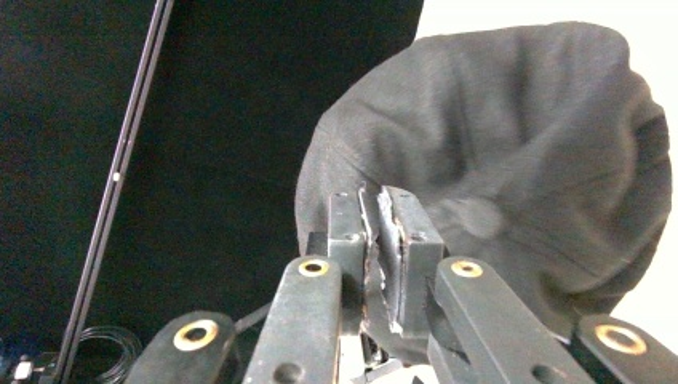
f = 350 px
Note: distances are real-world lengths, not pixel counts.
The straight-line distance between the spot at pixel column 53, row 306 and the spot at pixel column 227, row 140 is sixty-nine centimetres.
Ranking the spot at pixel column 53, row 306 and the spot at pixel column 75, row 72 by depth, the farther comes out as the spot at pixel column 53, row 306.
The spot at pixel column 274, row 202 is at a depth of one hundred nineteen centimetres.
